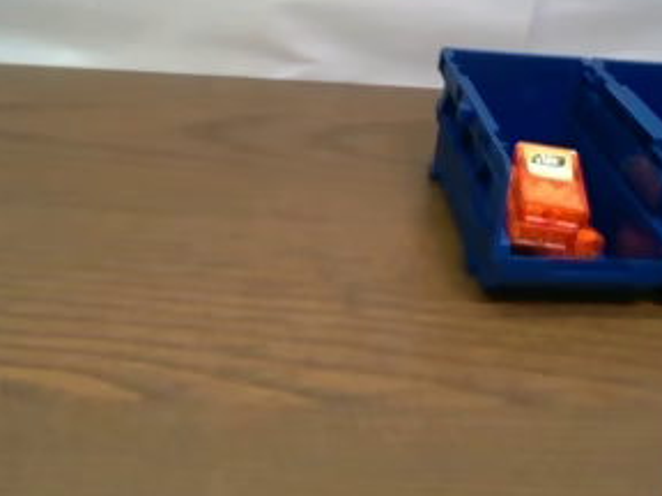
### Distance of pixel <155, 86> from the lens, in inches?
22.7in.

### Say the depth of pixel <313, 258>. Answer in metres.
0.416m.

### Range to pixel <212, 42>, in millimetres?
587mm.

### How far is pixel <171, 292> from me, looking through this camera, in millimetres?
380mm.

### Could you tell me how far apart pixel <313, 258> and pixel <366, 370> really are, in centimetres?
8.8cm.

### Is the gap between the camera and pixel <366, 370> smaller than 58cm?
Yes.

